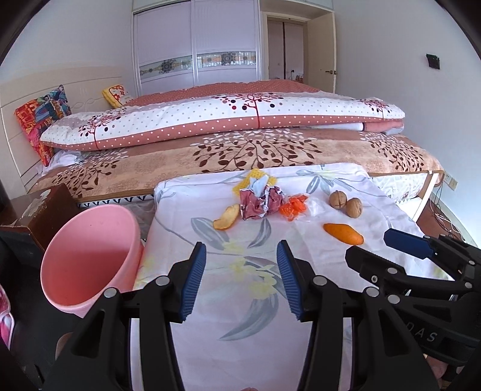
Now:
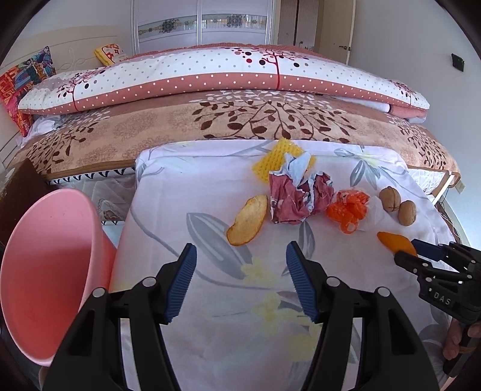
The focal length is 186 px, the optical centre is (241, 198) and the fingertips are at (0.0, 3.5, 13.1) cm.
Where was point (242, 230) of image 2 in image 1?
[223, 222]
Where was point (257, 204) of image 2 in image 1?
[233, 209]
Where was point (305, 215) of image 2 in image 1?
[261, 212]
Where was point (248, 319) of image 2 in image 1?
[225, 271]
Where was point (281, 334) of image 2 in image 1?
[245, 280]
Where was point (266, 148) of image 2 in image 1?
[243, 176]
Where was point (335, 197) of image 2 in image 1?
[284, 201]
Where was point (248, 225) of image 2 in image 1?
[226, 220]
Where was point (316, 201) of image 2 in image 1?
[269, 204]
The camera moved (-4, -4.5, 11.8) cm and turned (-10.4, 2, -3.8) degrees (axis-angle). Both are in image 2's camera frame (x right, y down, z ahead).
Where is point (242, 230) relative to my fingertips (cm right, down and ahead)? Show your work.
In image 1: (223, 222)
Lens distortion: small
Corrected for the turn = (223, 222) rotated by (10.4, -2, 3.8) degrees = (216, 187)
Disparity in y = 187 - 230 = -43 px
Pixels from centre = 187 - 198 = -11 px
Depth = (focal length · move down - pixels from centre · move ahead) / disparity = (186 · (-4.5) - (-11) · 11.8) / (-43) = (-837 - (-129.8)) / (-43) = -707.2 / (-43) = 16.4 cm
Right of the camera = (x - centre x) · depth / focal length = (242 - 241) · 16.4 / 186 = 0.1 cm
Down from the camera = (y - centre y) · depth / focal length = (230 - 198) · 16.4 / 186 = 2.8 cm
Offset = (right, down, depth) - fingertips = (0.1, 2.8, 16.4) - (0.0, 3.5, 13.1) = (0.1, -0.7, 3.3) cm
Would closing now pinch that exact spot? no
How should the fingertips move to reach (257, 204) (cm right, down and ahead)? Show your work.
In image 1: (233, 209)
Lens distortion: small
Corrected for the turn = (233, 209) rotated by (10.4, -2, 3.8) degrees = (227, 174)
Disparity in x = 227 - 257 = -30 px
Pixels from centre = 227 - 241 = -14 px
Depth = (focal length · move right - pixels from centre · move ahead) / disparity = (186 · (-4) - (-14) · 11.8) / (-30) = (-744 - (-165.2)) / (-30) = -578.8 / (-30) = 19.3 cm
Right of the camera = (x - centre x) · depth / focal length = (257 - 241) · 19.3 / 186 = 1.7 cm
Down from the camera = (y - centre y) · depth / focal length = (204 - 198) · 19.3 / 186 = 0.6 cm
Offset = (right, down, depth) - fingertips = (1.7, 0.6, 19.3) - (0.0, 3.5, 13.1) = (1.7, -2.9, 6.2) cm
Would closing now pinch that exact spot? no
